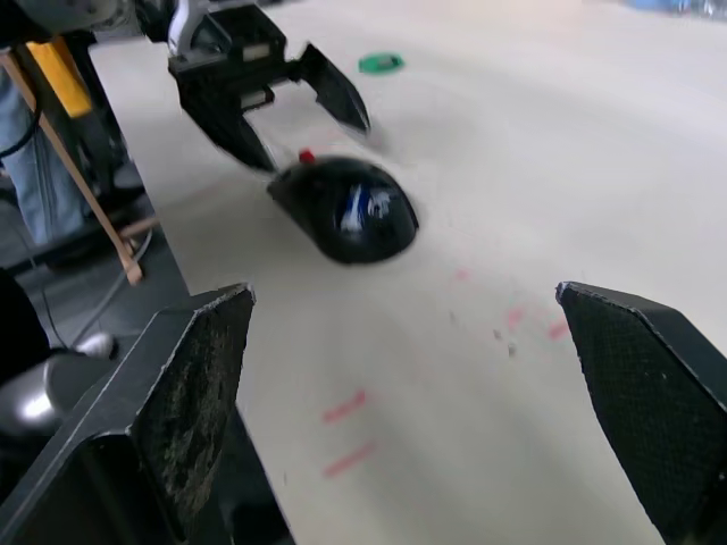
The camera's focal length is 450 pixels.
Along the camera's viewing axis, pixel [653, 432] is 7 cm out.
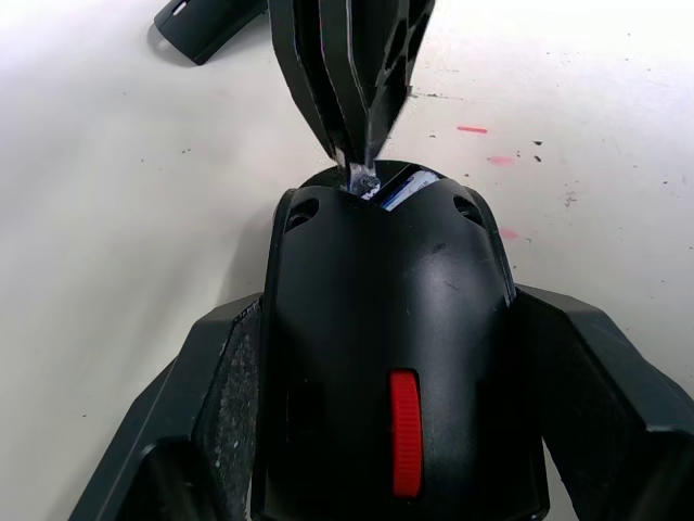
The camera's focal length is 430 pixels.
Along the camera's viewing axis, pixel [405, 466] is 7 cm out.
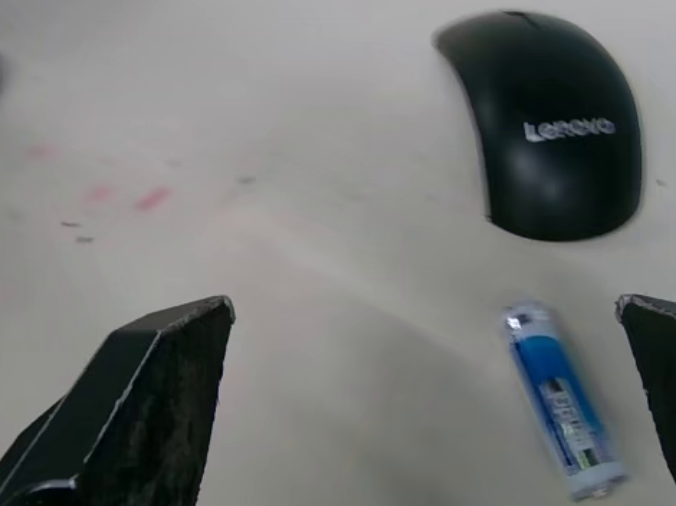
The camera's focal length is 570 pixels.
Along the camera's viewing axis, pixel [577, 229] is 17 cm out.
